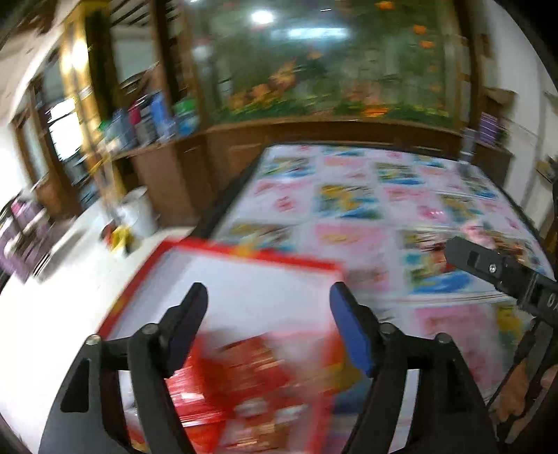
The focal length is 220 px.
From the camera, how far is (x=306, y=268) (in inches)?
10.64

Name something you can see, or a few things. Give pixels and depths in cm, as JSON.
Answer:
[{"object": "red-rimmed tray", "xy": [243, 255], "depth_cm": 28.8}]

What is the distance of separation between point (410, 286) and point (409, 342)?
217mm

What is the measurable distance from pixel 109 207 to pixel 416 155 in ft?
7.84

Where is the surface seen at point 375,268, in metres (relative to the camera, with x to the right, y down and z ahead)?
(0.146, 0.054, 0.266)

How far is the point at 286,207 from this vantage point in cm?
40.7

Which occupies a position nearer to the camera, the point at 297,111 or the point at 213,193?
the point at 297,111

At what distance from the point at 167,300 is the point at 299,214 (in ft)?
0.85

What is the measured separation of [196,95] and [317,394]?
5.115ft

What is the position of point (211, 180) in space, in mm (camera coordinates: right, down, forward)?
(-429, -364, 1547)

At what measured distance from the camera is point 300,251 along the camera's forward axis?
0.31 meters

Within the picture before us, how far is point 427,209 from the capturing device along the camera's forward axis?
34.5cm

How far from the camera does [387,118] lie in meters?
1.10

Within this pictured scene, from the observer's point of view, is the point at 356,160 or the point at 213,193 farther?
the point at 213,193

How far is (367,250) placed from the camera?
0.963 feet

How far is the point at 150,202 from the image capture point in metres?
1.65

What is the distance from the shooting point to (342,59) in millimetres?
969

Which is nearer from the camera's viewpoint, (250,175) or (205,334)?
(205,334)
